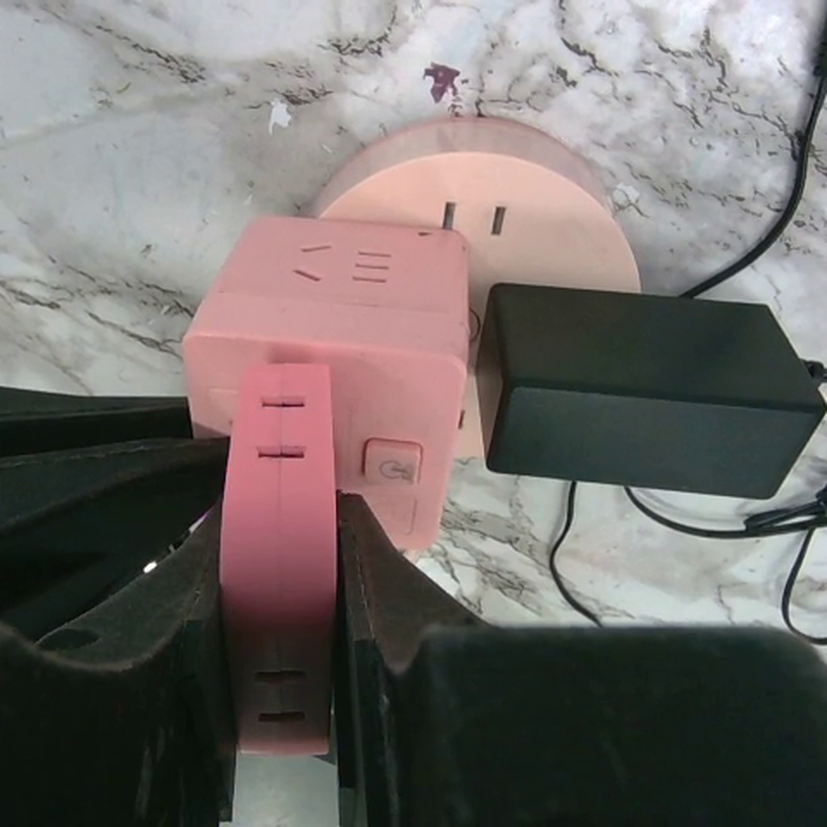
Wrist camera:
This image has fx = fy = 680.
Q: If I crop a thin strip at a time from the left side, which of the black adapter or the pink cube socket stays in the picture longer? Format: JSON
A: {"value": "the black adapter"}
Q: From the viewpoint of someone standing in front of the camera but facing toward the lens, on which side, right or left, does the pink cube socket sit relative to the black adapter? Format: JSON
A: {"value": "right"}
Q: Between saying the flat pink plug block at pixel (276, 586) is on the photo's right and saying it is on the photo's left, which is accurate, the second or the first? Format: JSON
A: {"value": "the second"}
